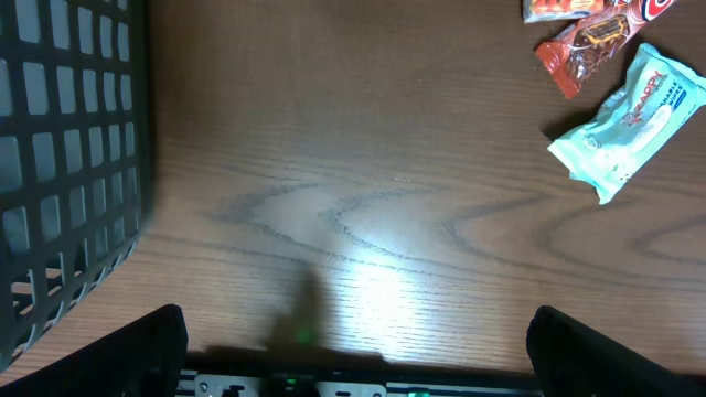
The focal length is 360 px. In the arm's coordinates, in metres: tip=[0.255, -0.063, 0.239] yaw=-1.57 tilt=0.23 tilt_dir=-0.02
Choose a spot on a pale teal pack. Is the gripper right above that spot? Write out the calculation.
Pale teal pack: pixel (609, 147)
Where the gripper would land: (353, 174)
Gap right in the image: about 0.209 m
Gap up in the image: about 0.032 m
Image right, in the arm's axes = (cos(yaw), sin(yaw)) = (cos(-1.57), sin(-1.57)) = (0.001, -1.000)
Image up, in the arm's axes = (-sin(yaw), cos(yaw)) = (1.000, 0.001)
Move = gap right * image right + gap up * image up = 0.209 * (0.001, -1.000) + 0.032 * (1.000, 0.001) = (0.032, -0.209) m
New position = tip + move = (0.255, -0.063) + (0.032, -0.209) = (0.287, -0.272) m
Distance to move = sqrt(0.032^2 + (-0.209)^2) = 0.211 m
Lined up (within 0.02 m)? 0.211 >= 0.02, so no
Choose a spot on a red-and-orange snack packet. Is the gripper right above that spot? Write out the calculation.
Red-and-orange snack packet: pixel (571, 55)
Where the gripper would land: (353, 174)
Gap right in the image: about 0.180 m
Gap up in the image: about 0.106 m
Image right, in the arm's axes = (cos(yaw), sin(yaw)) = (cos(-1.57), sin(-1.57)) = (0.001, -1.000)
Image up, in the arm's axes = (-sin(yaw), cos(yaw)) = (1.000, 0.001)
Move = gap right * image right + gap up * image up = 0.180 * (0.001, -1.000) + 0.106 * (1.000, 0.001) = (0.106, -0.180) m
New position = tip + move = (0.255, -0.063) + (0.106, -0.180) = (0.361, -0.243) m
Distance to move = sqrt(0.106^2 + (-0.180)^2) = 0.209 m
Lined up (within 0.02 m)? 0.209 >= 0.02, so no
